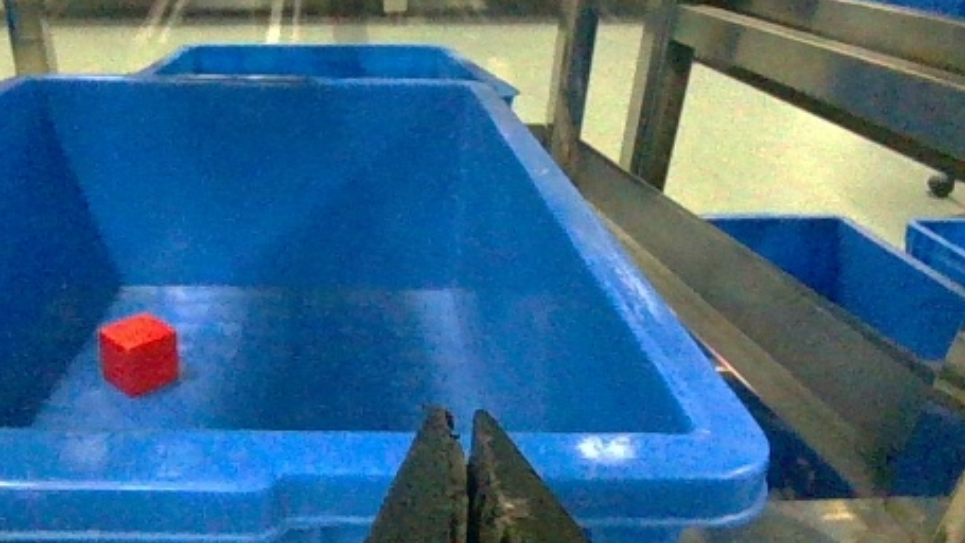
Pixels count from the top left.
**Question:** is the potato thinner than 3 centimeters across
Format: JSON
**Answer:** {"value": null}

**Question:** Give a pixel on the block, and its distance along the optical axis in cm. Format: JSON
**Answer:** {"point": [136, 355], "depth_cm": 51.8}

